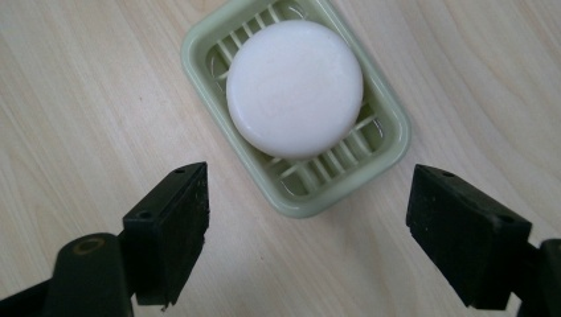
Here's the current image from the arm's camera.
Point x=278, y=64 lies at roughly 5.1 in from the camera.
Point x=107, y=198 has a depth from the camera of 7.6 in.
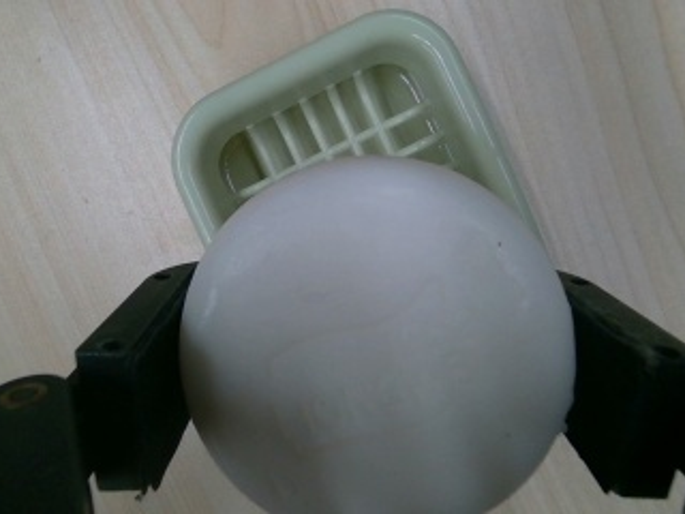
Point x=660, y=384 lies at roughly 2.6 in from the camera.
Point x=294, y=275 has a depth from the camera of 2.7 in.
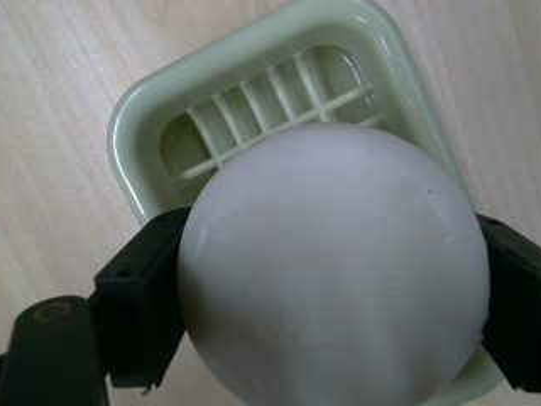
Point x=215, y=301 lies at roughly 2.9 in from the camera.
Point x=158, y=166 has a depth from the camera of 4.2 in.
